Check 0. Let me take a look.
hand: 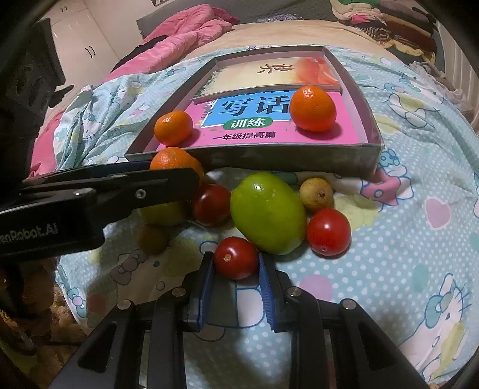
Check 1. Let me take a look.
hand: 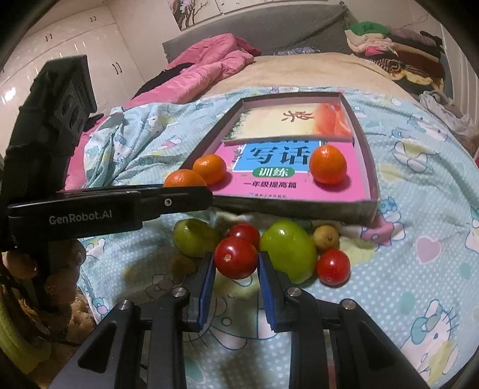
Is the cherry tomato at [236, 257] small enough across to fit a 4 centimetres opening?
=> Yep
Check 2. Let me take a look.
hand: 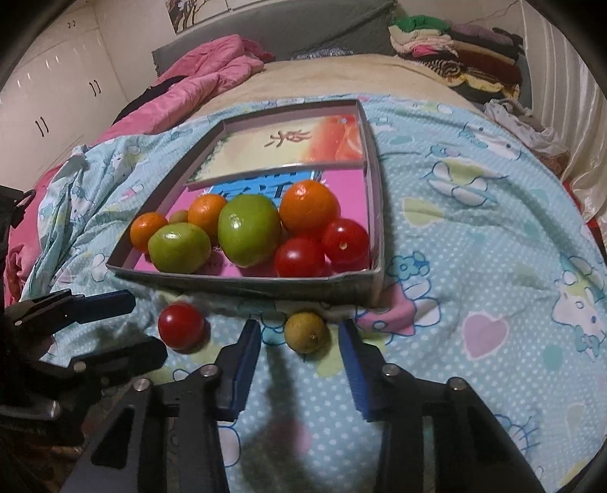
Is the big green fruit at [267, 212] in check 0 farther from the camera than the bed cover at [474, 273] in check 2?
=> Nope
